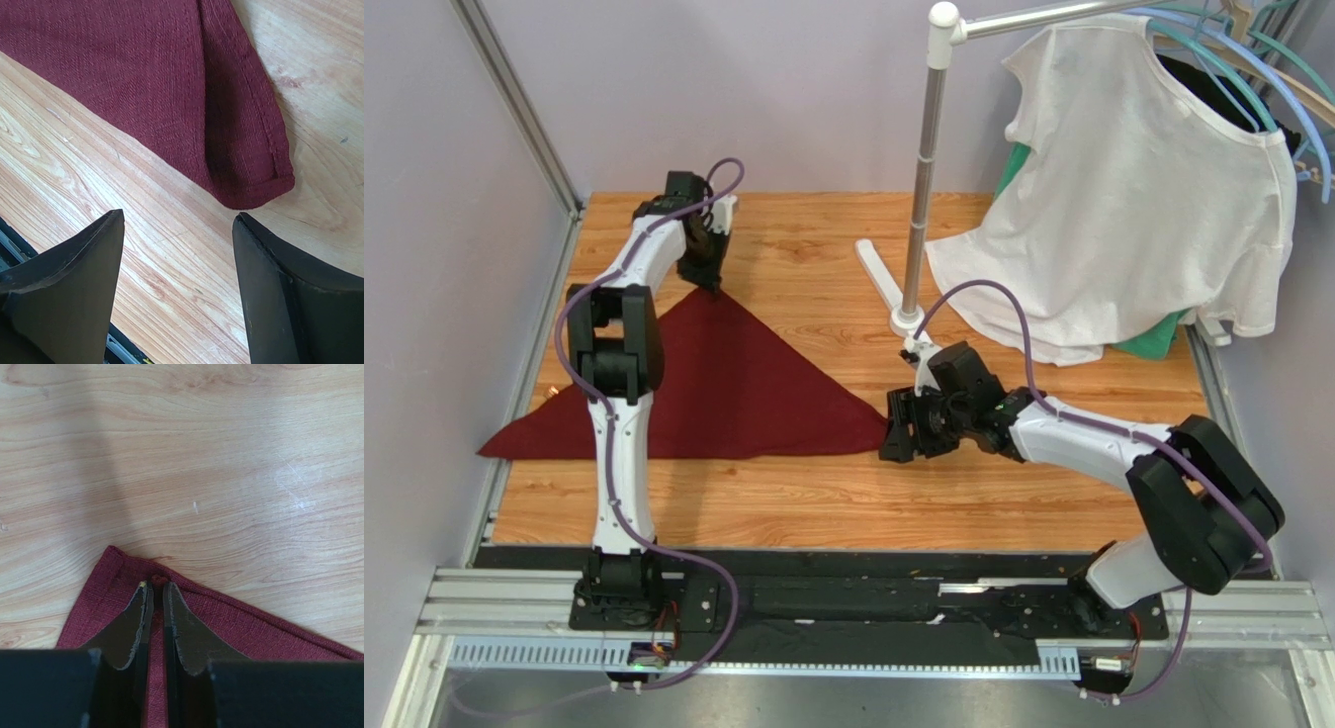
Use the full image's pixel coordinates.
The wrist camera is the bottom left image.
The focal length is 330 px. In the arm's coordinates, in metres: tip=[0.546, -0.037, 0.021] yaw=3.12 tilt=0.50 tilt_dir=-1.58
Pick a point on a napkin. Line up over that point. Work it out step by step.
Napkin: pixel (257, 630)
Where the gripper would land: (158, 585)
Error right in the picture ≈ 0.049 m
Error up in the picture ≈ -0.024 m
Picture right, in the arm's axes = (cos(yaw), sin(yaw)) = (cos(3.12), sin(3.12)) = (-1.000, 0.022)
Picture up, in the arm's axes = (-sin(yaw), cos(yaw)) = (-0.022, -1.000)
Move = error right × picture right + error up × picture up = 0.049 × (-1.000, 0.022) + (-0.024) × (-0.022, -1.000) = (-0.048, 0.025) m
New position = tip + move = (0.546, -0.037) + (-0.048, 0.025) = (0.498, -0.012) m
Length of the move = √((-0.048)² + 0.025²) = 0.054 m
Lined up to begin with (within 0.02 m)? 0.054 ≥ 0.02, so no
